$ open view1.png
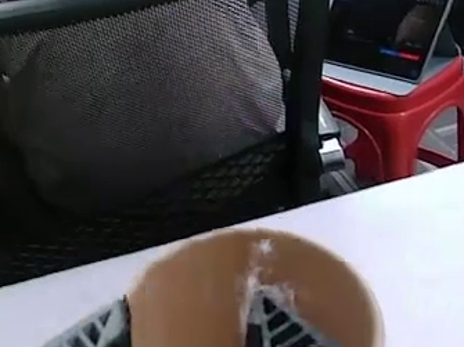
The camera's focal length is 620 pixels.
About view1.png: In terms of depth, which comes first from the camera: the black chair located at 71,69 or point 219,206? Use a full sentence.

Depth-wise, of the black chair located at 71,69 and point 219,206, the nearer is the black chair located at 71,69.

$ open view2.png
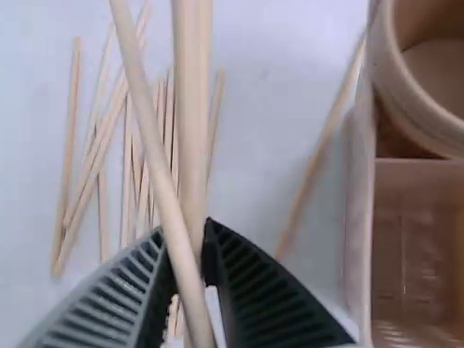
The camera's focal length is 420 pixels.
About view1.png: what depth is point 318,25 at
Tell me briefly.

The z-distance from the camera to point 318,25 is 644 mm.

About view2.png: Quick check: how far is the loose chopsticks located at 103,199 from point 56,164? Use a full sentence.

As the crow flies, the loose chopsticks located at 103,199 to point 56,164 is 58 mm.

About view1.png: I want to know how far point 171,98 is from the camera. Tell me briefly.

Measured from the camera, point 171,98 is 686 mm away.

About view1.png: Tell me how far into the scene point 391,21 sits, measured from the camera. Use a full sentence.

By my estimate, point 391,21 is 1420 mm from the camera.

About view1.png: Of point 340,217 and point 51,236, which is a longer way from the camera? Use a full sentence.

Of the two, point 340,217 and point 51,236, the farther is point 51,236.

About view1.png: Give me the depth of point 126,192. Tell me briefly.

Point 126,192 is at a depth of 756 mm.

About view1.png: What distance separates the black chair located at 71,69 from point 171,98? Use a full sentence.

The distance of the black chair located at 71,69 from point 171,98 is about 113 mm.

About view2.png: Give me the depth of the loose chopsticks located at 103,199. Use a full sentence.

Along the camera's viewing axis, the loose chopsticks located at 103,199 are 345 mm out.

